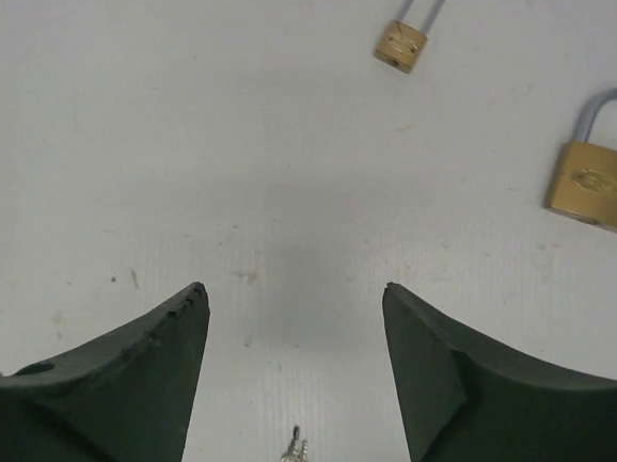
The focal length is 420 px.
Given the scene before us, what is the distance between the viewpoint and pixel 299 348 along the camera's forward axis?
30.5 cm

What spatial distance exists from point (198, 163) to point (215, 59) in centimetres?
8.1

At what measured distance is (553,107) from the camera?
31.0cm

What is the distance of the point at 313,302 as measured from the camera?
0.306 meters

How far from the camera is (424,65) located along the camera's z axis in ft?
1.028

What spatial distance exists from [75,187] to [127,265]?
72 millimetres

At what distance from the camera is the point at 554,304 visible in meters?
0.303

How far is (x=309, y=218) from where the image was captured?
309 mm

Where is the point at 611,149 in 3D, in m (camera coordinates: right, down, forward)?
(0.211, -0.056, 0.293)

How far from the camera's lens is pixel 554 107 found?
0.310 meters

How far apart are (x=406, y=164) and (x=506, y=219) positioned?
0.084m

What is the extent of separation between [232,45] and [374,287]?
0.692 feet

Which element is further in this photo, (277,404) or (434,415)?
(277,404)

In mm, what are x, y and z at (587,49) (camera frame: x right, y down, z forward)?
(206, -134, 312)

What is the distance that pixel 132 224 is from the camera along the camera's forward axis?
311mm

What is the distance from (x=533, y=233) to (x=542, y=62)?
12.7cm

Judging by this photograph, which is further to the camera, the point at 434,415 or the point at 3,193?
the point at 3,193

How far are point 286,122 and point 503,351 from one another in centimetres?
25.6

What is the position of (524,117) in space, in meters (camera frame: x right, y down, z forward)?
(0.159, -0.083, 0.310)

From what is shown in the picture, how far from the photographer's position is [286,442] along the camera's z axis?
30.1cm
